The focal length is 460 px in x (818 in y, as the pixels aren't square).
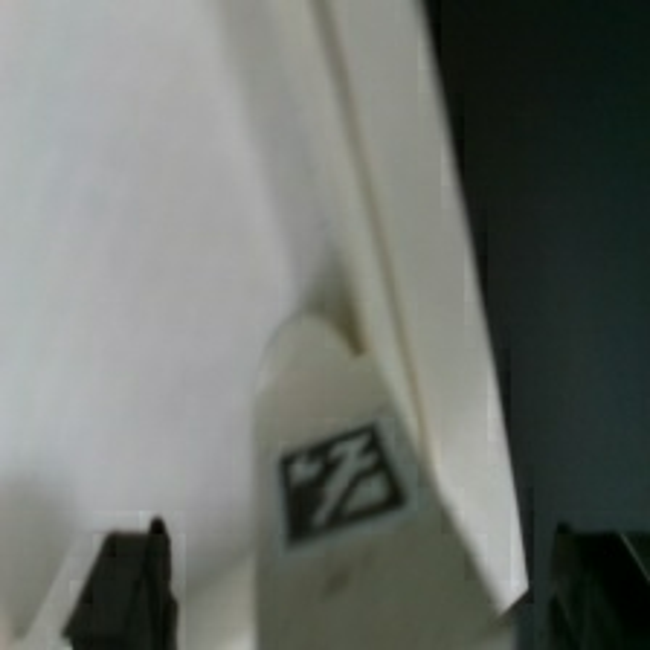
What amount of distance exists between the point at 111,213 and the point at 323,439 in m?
0.08

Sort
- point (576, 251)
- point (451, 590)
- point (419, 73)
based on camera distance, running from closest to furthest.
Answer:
point (451, 590) → point (419, 73) → point (576, 251)

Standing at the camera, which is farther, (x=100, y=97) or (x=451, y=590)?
(x=100, y=97)

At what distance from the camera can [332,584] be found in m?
0.07

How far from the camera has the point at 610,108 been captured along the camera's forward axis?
14.9cm

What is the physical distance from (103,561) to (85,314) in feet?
0.22

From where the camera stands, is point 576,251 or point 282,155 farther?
point 576,251

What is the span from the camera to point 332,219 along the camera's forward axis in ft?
0.45

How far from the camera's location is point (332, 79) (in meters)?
0.11

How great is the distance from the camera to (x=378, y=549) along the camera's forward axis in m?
0.07

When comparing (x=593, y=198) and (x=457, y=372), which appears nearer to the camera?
(x=457, y=372)

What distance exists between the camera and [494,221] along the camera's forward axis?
0.15 meters

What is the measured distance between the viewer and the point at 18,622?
0.14 metres

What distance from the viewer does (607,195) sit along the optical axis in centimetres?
15.3

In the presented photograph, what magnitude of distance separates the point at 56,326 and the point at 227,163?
0.05 metres

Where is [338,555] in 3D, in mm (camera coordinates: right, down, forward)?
(1, 20, 70)

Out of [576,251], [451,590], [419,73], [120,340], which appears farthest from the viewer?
[576,251]

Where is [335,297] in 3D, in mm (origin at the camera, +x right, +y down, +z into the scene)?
(2, -4, 140)

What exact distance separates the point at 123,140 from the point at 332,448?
0.08 meters

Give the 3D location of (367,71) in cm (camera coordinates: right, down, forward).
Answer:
(0.9, -3.2, 10.6)

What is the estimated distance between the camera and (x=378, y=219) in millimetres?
112

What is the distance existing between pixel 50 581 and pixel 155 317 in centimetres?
5.6

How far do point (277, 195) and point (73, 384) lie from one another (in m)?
0.07
